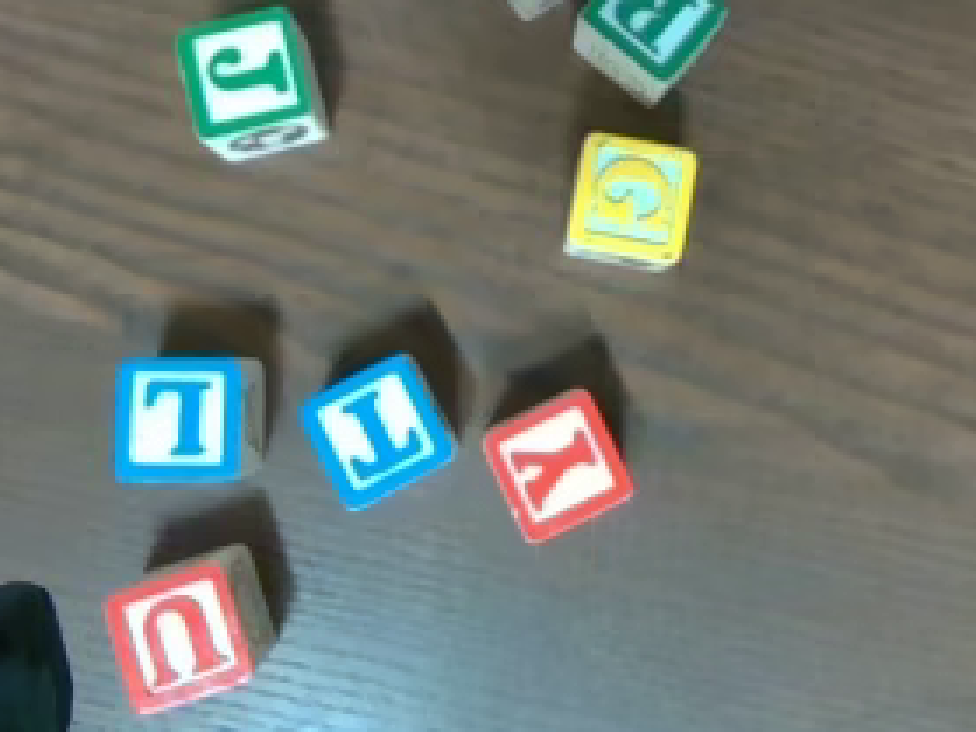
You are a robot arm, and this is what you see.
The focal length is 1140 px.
**The red-lettered block located at (557, 460): how wide? Round it. Tell me briefly.**
I'd say 1 inch.

